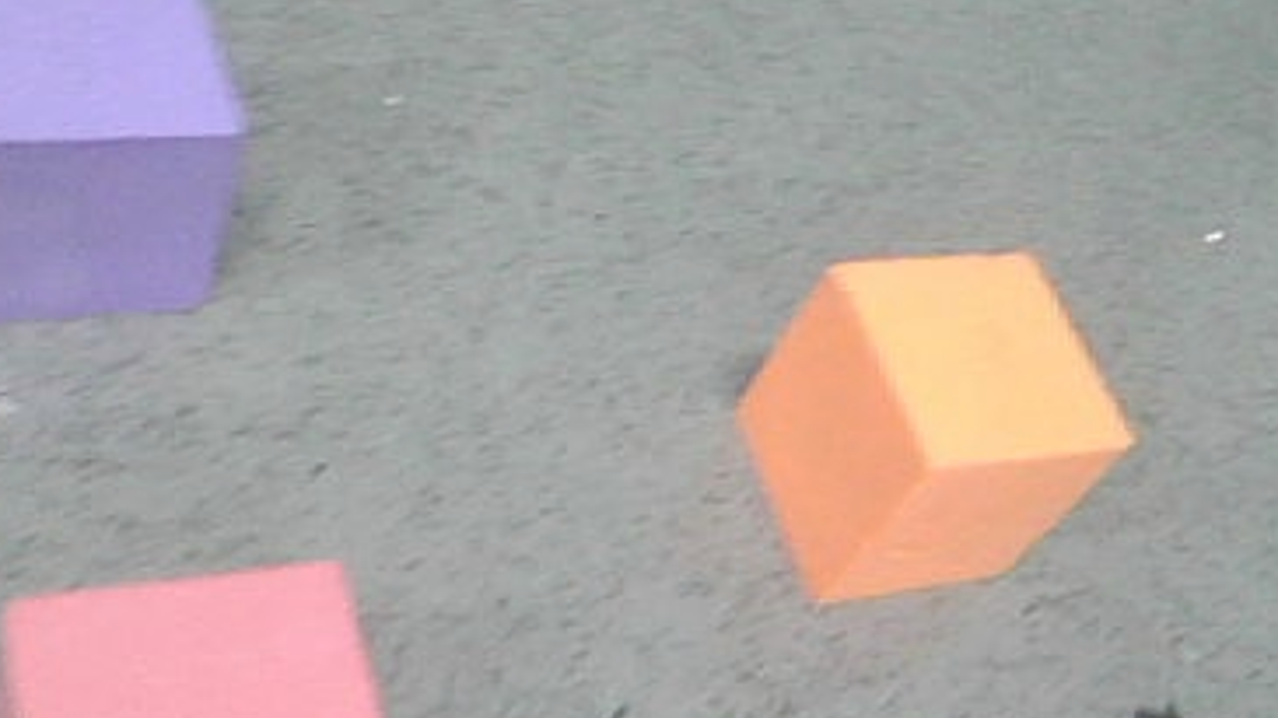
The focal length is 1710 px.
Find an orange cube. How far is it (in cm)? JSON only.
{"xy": [929, 418], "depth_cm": 38.2}
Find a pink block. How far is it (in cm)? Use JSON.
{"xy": [229, 681], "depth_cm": 29.7}
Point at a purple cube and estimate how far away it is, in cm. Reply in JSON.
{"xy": [75, 124], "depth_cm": 35.6}
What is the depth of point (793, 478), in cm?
42.6
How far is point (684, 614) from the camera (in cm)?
40.8
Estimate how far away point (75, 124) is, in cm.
35.6
